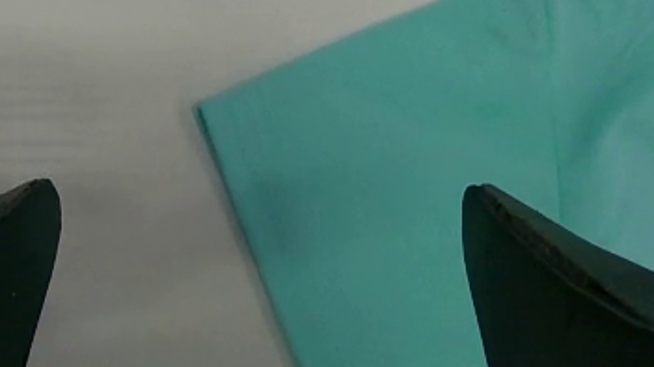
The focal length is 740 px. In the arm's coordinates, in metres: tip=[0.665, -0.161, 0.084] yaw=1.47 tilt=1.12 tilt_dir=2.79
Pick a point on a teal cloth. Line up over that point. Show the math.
Teal cloth: pixel (574, 86)
Spot straight below the gripper: (171, 207)
Gap right in the image ~ 0.145 m
Gap up in the image ~ 0.048 m
Image right, in the arm's axes = (cos(yaw), sin(yaw)) = (cos(1.47), sin(1.47)) = (0.101, 0.995)
Image up, in the arm's axes = (-sin(yaw), cos(yaw)) = (-0.995, 0.101)
Move = gap right * image right + gap up * image up = 0.145 * (0.101, 0.995) + 0.048 * (-0.995, 0.101) = (-0.033, 0.149) m
Goal = tip + move = (0.665, -0.161) + (-0.033, 0.149) = (0.632, -0.012) m
Distance to move = sqrt((-0.033)**2 + 0.149**2) = 0.153 m
Lined up already (within 0.02 m)? 0.153 >= 0.02, so no
